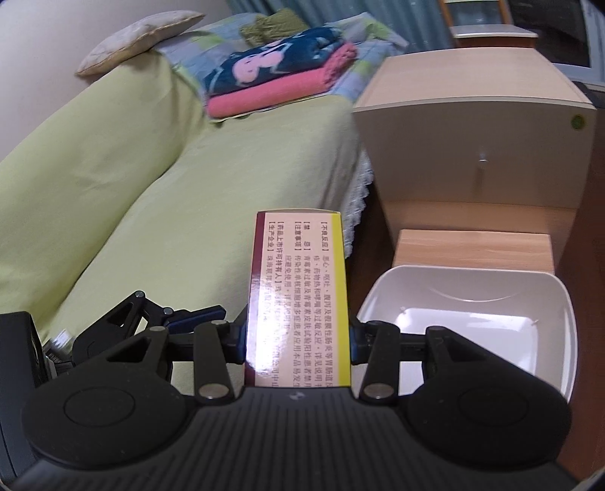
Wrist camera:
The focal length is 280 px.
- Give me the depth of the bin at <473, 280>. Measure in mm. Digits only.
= 323
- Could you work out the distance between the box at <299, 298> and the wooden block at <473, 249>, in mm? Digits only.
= 460
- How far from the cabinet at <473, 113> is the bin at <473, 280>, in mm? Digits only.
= 228
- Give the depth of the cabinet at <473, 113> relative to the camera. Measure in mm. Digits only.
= 301
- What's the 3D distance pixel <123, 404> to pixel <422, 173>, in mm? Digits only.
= 472
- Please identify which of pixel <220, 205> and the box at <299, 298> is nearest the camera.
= box at <299, 298>
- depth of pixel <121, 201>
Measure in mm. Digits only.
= 739
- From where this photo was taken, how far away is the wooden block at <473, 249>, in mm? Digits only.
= 436
